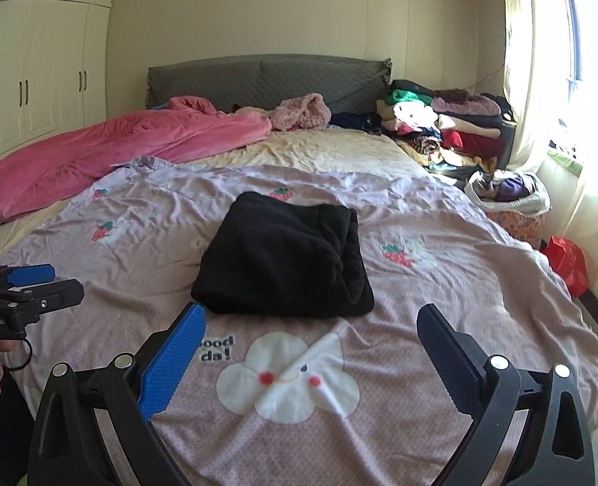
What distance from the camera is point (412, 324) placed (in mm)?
263

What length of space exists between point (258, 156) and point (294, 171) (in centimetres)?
32.9

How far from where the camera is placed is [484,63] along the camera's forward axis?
1.57 metres

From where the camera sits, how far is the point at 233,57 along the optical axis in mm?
1830

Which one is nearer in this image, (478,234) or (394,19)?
(478,234)

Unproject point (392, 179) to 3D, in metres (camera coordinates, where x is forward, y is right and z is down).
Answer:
(0.699, 0.264, -0.179)

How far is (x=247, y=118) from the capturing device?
118.2 cm

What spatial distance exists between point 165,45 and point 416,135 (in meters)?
2.41

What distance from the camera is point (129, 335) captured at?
0.797ft

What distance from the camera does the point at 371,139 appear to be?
141.6 cm

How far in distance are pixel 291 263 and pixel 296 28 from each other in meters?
2.39

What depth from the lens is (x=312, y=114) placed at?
5.407 feet

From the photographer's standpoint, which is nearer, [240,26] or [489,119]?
[489,119]

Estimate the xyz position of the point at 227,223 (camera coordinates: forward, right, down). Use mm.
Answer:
(358, -100, -27)

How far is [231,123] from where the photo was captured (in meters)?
1.11

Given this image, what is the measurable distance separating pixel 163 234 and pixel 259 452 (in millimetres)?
395

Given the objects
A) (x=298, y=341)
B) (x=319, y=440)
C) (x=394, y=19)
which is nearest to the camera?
(x=319, y=440)

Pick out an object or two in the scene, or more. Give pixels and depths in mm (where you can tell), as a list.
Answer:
- pink quilt (112, 153): 768 mm
- black garment (284, 255): 303 mm
- white wardrobe (44, 67)
- grey headboard (266, 76): 1819 mm
